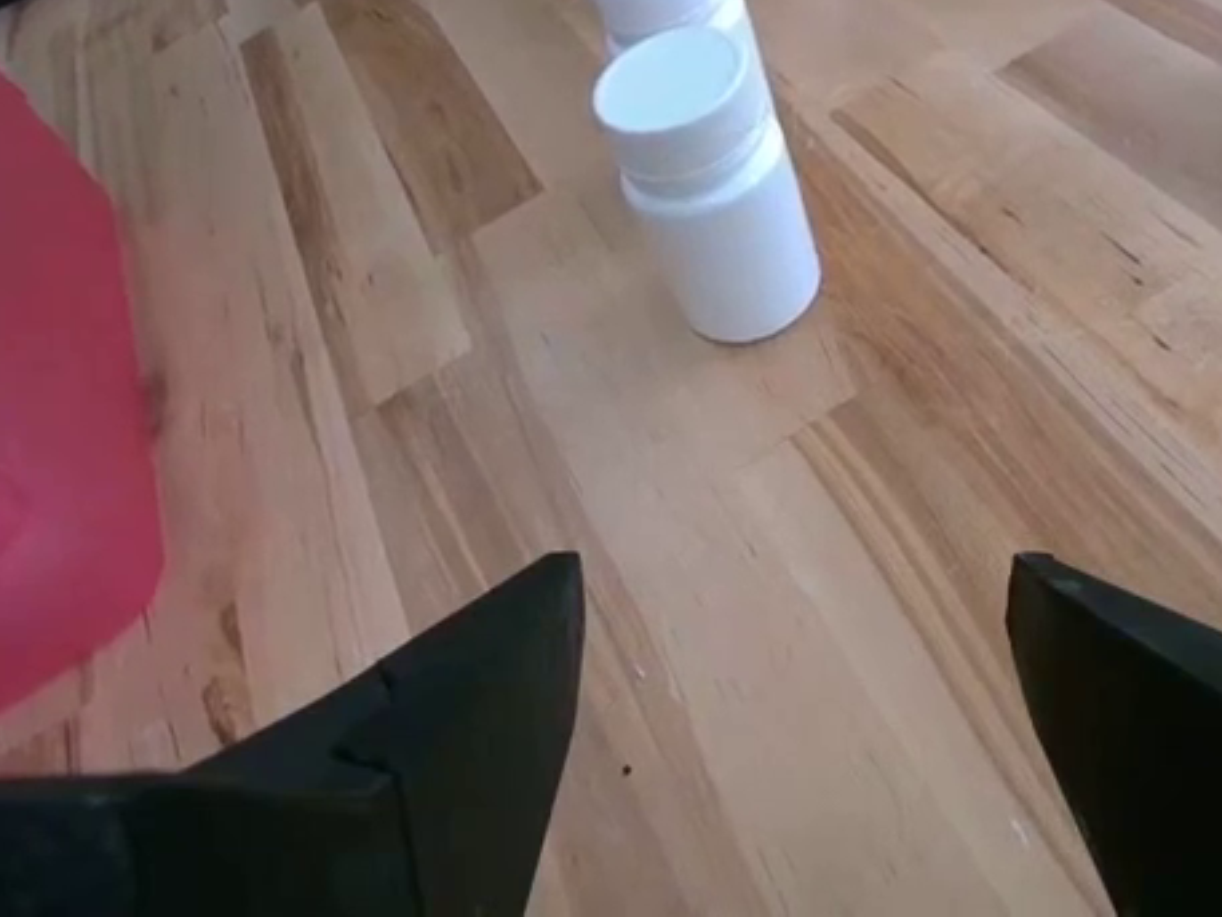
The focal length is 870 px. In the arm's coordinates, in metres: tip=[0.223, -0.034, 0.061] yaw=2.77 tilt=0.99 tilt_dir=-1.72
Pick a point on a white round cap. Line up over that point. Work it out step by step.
White round cap: pixel (677, 92)
Where the gripper would land: (894, 732)
Gap right in the picture: about -0.021 m
Gap up in the picture: about 0.113 m
Picture right, in the arm's axes = (cos(yaw), sin(yaw)) = (cos(2.77), sin(2.77)) = (-0.932, 0.363)
Picture up, in the arm's axes = (-sin(yaw), cos(yaw)) = (-0.363, -0.932)
Move = gap right * picture right + gap up * picture up = -0.021 * (-0.932, 0.363) + 0.113 * (-0.363, -0.932) = (-0.021, -0.113) m
Target = tip + move = (0.223, -0.034) + (-0.021, -0.113) = (0.202, -0.147) m
Length of the move = sqrt((-0.021)^2 + (-0.113)^2) = 0.115 m
Lined up already (within 0.02 m)? 0.115 >= 0.02, so no
